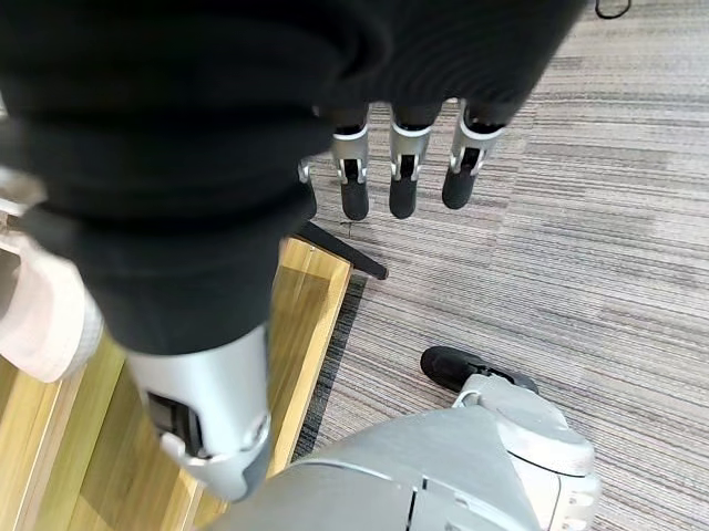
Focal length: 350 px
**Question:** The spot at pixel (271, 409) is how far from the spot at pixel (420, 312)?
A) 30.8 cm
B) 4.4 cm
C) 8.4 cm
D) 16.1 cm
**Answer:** A) 30.8 cm

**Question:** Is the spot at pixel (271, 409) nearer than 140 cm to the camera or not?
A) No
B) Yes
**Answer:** B) Yes

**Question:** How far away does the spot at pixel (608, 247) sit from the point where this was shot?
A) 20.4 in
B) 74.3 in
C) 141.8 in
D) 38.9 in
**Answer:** A) 20.4 in

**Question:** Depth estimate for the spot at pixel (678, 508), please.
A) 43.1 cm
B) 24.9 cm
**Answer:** A) 43.1 cm

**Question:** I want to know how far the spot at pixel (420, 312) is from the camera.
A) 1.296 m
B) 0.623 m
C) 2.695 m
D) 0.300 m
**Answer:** B) 0.623 m

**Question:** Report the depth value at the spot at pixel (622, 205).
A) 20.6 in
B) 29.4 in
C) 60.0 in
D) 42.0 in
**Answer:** A) 20.6 in

